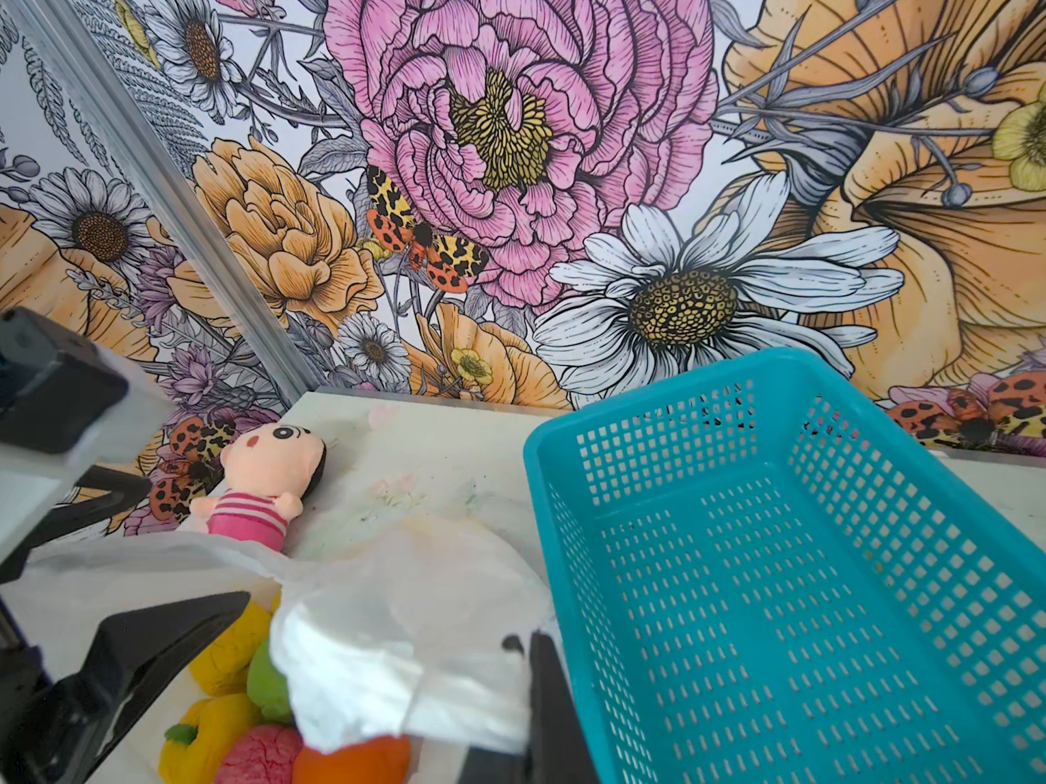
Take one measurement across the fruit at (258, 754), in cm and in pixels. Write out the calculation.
Real span ~ 5.5 cm
Edges: (228, 754), (297, 754)
Span in the image = 297 - 228 = 69 px
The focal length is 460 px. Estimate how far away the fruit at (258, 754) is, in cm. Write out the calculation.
Distance from the camera = focal length * real span / span in the image = 460 * 5.5 / 69 = 36.7 cm
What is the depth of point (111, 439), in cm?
16.3
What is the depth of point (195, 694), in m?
0.42
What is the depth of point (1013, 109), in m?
0.28
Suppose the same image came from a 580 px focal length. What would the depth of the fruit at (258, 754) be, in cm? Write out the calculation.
Distance from the camera = focal length * real span / span in the image = 580 * 5.5 / 69 = 46.2 cm
